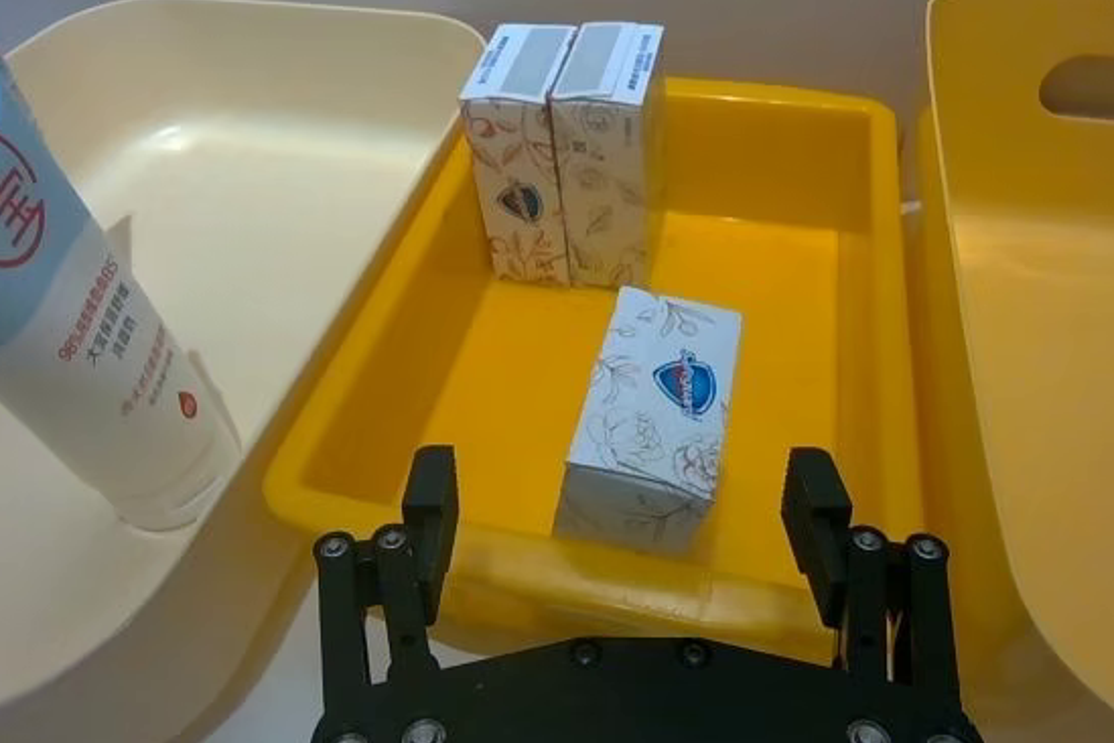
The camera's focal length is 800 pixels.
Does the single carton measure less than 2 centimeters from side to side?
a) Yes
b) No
b)

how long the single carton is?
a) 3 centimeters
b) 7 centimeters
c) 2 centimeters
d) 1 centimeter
b)

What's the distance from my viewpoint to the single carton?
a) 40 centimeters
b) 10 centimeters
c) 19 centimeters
c)

